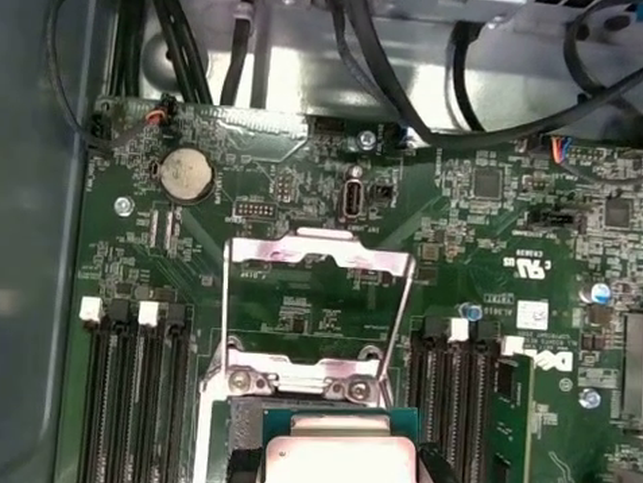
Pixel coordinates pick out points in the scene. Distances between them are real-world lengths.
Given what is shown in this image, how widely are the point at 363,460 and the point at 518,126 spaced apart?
147mm

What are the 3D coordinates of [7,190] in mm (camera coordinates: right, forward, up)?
(-92, 153, 15)

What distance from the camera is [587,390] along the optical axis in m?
0.22

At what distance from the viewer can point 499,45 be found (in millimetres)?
246

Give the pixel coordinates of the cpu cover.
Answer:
(318, 250)

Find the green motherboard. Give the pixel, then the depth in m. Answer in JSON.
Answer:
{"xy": [472, 232], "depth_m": 0.222}

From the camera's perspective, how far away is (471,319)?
0.690ft

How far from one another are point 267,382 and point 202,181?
0.266 feet

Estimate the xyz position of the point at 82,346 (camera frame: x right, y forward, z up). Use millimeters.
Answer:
(-91, 200, -40)

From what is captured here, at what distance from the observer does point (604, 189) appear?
0.754 feet

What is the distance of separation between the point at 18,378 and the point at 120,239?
0.205 ft

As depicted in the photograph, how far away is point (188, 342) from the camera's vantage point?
205 millimetres

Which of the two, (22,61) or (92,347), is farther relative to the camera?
(92,347)

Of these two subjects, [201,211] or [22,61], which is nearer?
[22,61]

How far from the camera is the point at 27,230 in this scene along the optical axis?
0.552ft

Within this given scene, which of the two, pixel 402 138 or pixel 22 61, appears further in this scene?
pixel 402 138

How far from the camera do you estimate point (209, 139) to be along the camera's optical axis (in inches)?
8.46

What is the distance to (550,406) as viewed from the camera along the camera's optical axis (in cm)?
21.9

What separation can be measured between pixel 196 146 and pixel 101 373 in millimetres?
95
